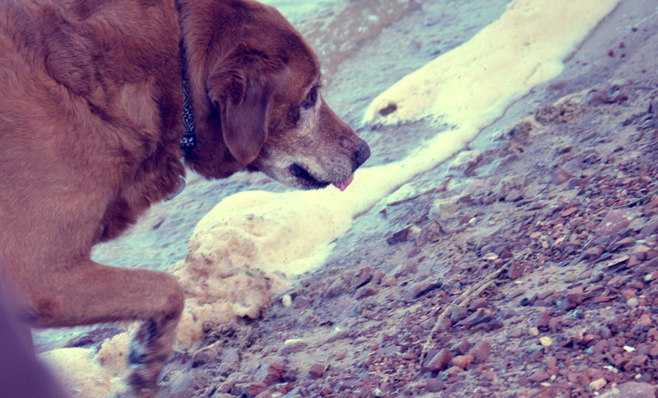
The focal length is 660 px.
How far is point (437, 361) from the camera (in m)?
2.293
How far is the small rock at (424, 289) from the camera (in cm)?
300.2
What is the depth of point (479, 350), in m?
2.262
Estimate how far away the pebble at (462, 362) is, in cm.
225.6
